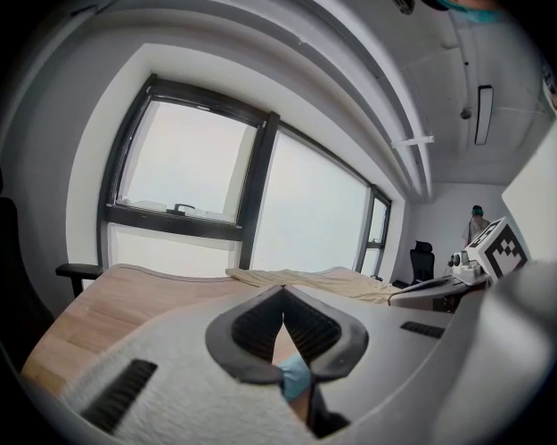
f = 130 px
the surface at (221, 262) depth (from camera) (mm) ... 867
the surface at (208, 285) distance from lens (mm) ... 454
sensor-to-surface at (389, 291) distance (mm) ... 580
